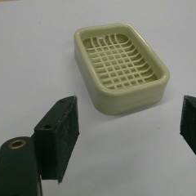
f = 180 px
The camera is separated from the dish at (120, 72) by 21.1 cm.
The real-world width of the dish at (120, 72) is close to 8.9 cm.
